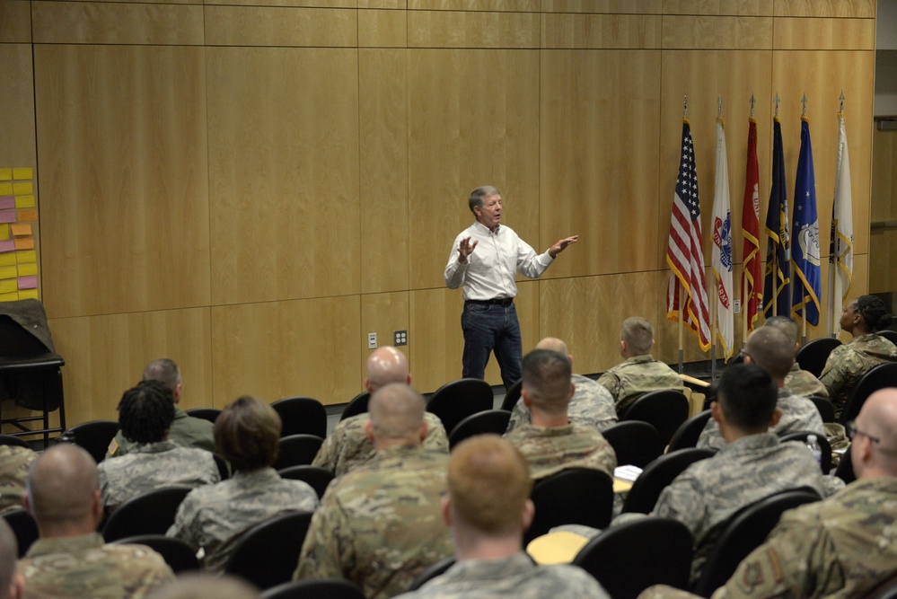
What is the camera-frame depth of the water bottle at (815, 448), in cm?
426.2
